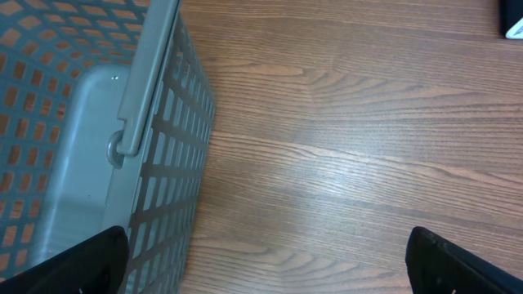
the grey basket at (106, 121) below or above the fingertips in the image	above
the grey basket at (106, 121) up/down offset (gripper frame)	down 0.082 metres
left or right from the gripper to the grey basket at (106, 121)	left
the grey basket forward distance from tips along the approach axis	0.344 metres
